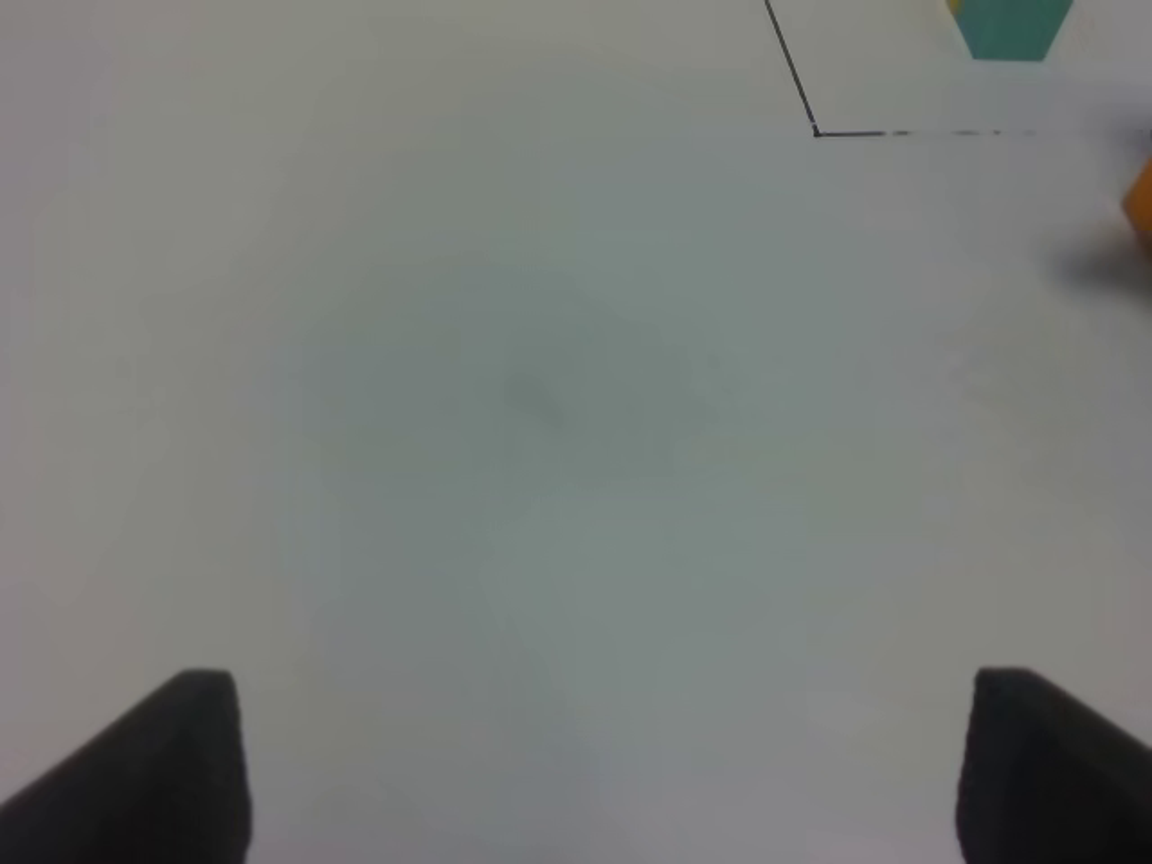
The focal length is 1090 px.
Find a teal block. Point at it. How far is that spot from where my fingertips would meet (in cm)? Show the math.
Where the fingertips would meet: pixel (615, 704), depth ~ 12.4 cm
Teal block: pixel (1001, 27), depth ~ 57.0 cm
Forward = object depth - fingertip depth = 57.0 - 12.4 = 44.6 cm
Right of the fingertips ~ 21.2 cm
Down from the fingertips ~ -24.3 cm
Total distance = sqrt(forward**2 + right**2 + down**2) = sqrt(44.6**2 + 21.2**2 + (-24.3)**2) = 55.0 cm
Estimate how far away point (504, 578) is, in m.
0.385
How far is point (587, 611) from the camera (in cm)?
38.0
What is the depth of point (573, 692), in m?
0.363
